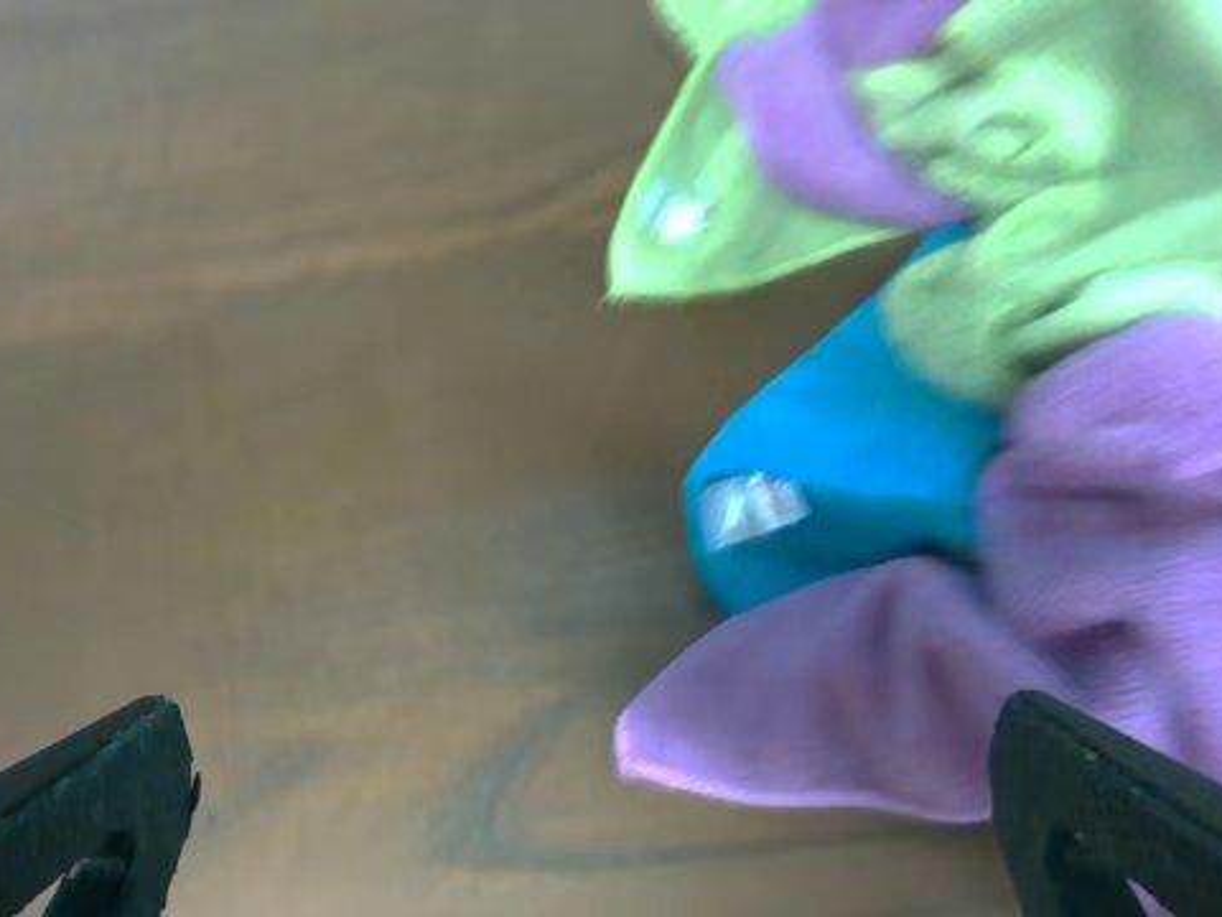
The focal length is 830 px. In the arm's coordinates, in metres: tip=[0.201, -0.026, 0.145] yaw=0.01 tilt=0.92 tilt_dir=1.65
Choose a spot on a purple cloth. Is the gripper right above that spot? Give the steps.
Purple cloth: at (1182, 589)
Going straight down, the gripper lands at: (627, 841)
Error right in the picture ≈ 0.126 m
Error up in the picture ≈ 0.047 m
Picture right, in the arm's axes = (cos(yaw), sin(yaw)) = (cos(0.01), sin(0.01)) = (1.000, 0.010)
Picture up, in the arm's axes = (-sin(yaw), cos(yaw)) = (-0.010, 1.000)
Move = error right × picture right + error up × picture up = 0.126 × (1.000, 0.010) + 0.047 × (-0.010, 1.000) = (0.126, 0.048) m
Target = tip + move = (0.201, -0.026) + (0.126, 0.048) = (0.327, 0.022) m
Length of the move = √(0.126² + 0.048²) = 0.135 m
Lined up (within 0.02 m)? 0.135 ≥ 0.02, so no
